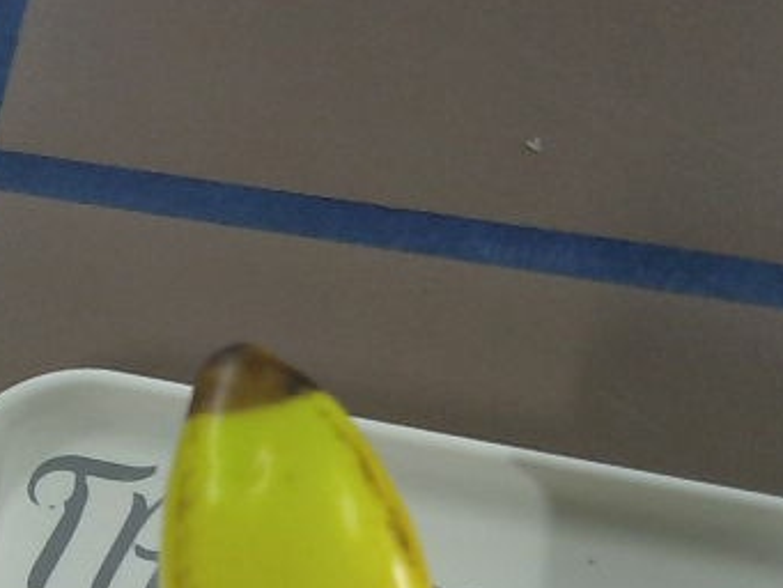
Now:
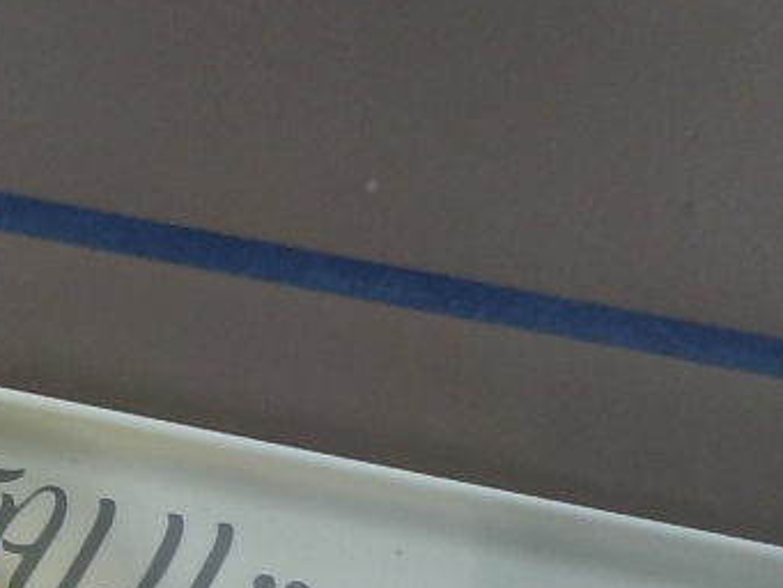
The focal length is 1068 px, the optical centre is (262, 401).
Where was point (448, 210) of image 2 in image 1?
[631, 163]
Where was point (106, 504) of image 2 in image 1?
hidden
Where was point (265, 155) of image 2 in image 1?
[416, 111]
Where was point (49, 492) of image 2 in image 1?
hidden
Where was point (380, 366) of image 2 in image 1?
[556, 344]
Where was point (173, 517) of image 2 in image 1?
hidden
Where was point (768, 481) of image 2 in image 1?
out of view
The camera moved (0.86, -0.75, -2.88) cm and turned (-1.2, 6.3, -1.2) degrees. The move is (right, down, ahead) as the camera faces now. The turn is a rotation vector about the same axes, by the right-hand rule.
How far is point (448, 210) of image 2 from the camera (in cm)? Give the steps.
In image 1: (631, 163)
Lens distortion: small
Without the rotation = (631, 163) rotated by (1.2, -6.3, 1.2) degrees = (510, 154)
Parallax in x = 510 − 448 = 62 px
Pixels from centre = 510 − 262 = 248 px
Depth = (focal length × move right − pixels from centre × move ahead) ÷ parallax = (1068 × 0.86 − 248 × (-2.88)) ÷ 62 = (918.48 − (-714.24)) ÷ 62 = 1632.72 ÷ 62 = 26.3 cm
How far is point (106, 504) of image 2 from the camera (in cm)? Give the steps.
In image 1: hidden, so can't triangulate
Estimated depth ≈ 25.3 cm
